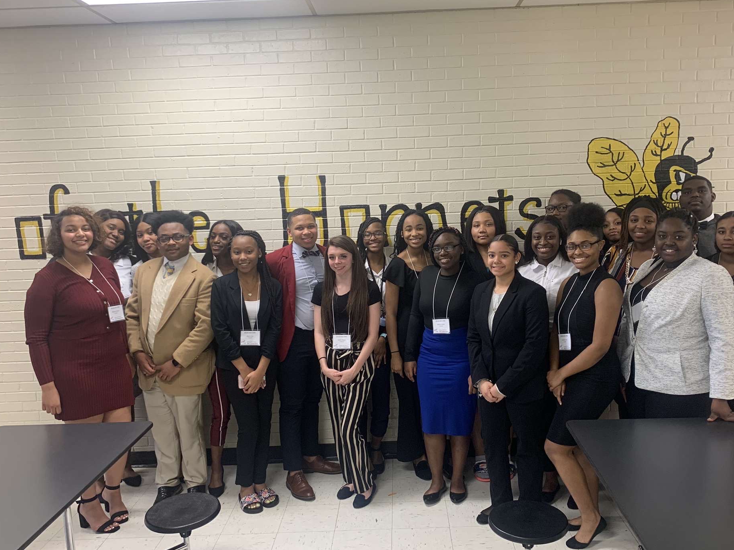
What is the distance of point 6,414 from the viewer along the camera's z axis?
393 cm

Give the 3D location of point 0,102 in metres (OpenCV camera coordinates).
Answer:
(-2.54, -1.19, 3.72)

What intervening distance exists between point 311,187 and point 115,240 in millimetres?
1355

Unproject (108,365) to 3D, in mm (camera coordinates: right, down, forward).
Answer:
(-1466, 520, 2963)

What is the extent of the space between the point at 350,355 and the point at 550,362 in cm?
112

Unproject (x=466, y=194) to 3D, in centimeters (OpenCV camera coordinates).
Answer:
(70, -56, 358)

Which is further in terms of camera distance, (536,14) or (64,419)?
(536,14)

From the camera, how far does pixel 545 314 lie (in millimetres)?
2507

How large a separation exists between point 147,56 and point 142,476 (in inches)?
116

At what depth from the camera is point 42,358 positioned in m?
2.78

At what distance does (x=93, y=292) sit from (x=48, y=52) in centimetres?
193

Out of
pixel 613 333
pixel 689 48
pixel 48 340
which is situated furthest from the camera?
pixel 689 48

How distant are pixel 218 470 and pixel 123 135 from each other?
2406 mm

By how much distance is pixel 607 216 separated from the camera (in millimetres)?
3205

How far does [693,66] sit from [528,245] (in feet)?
5.78

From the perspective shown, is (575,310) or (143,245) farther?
(143,245)

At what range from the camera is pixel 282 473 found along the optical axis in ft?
11.7

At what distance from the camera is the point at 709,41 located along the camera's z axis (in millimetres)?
3402

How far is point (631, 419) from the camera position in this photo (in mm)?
2127

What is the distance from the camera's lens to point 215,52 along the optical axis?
143 inches

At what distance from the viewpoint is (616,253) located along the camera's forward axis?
9.93 feet

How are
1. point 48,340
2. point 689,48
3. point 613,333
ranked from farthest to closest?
point 689,48 → point 48,340 → point 613,333

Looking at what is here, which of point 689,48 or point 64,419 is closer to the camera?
point 64,419
